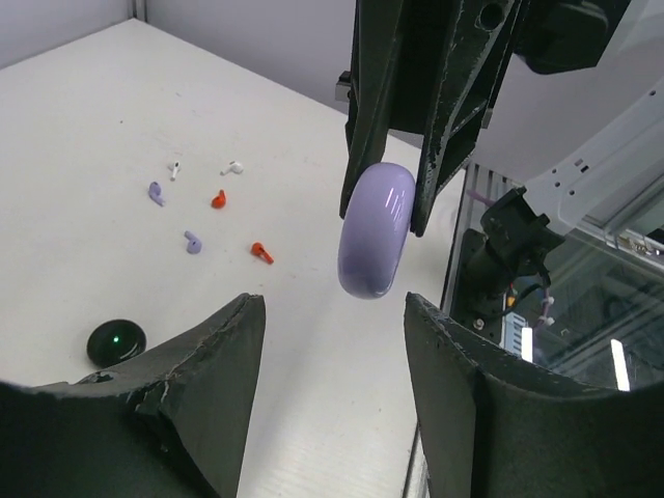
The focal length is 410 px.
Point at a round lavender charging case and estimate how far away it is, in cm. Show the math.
Pixel: (377, 222)
Endpoints: (356, 295), (393, 164)
Size in pixels = √((393 − 356)² + (295 − 164)²) = 136 px
Real size ≈ 4.5 cm
Distance from the camera = focal length × real size / size in pixels = 410 × 4.5 / 136 = 13.6 cm
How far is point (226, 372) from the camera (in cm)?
10.2
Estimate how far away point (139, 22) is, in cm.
76.8
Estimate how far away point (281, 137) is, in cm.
66.4
